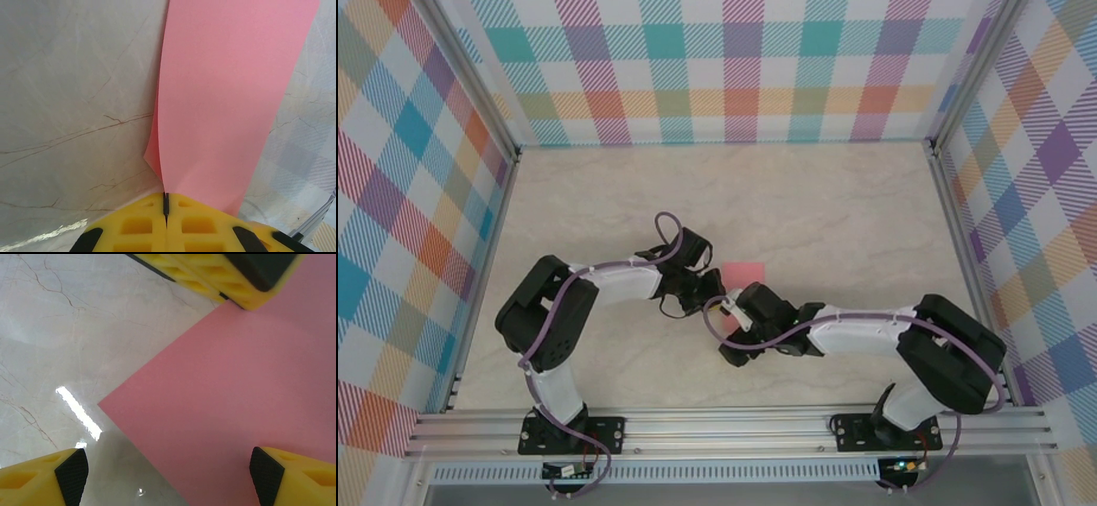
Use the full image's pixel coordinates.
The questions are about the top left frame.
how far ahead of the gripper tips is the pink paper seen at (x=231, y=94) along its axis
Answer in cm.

Roughly 3.9cm ahead of the tips.

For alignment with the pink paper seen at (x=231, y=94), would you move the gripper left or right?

My answer: right.

